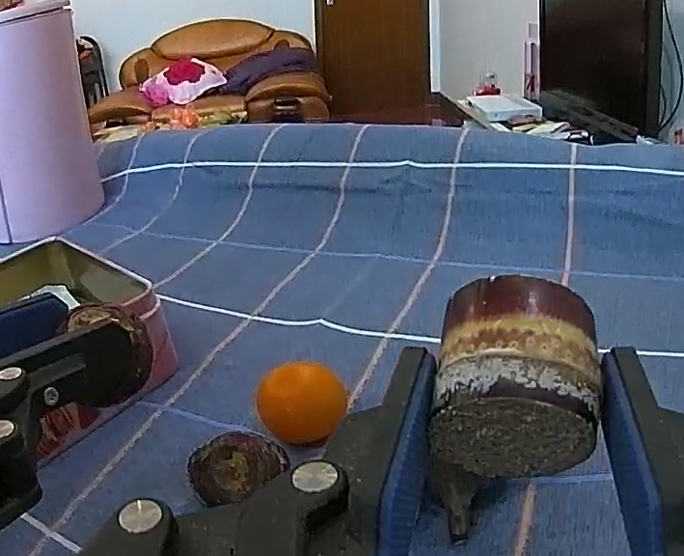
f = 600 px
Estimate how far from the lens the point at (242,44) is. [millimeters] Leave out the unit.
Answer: 3723
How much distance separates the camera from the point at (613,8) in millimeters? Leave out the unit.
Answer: 1475
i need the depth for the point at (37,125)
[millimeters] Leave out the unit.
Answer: 494
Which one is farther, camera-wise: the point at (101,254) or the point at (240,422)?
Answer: point at (101,254)
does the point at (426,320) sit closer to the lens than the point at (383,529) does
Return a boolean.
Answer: False
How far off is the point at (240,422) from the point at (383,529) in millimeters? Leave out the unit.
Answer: 204
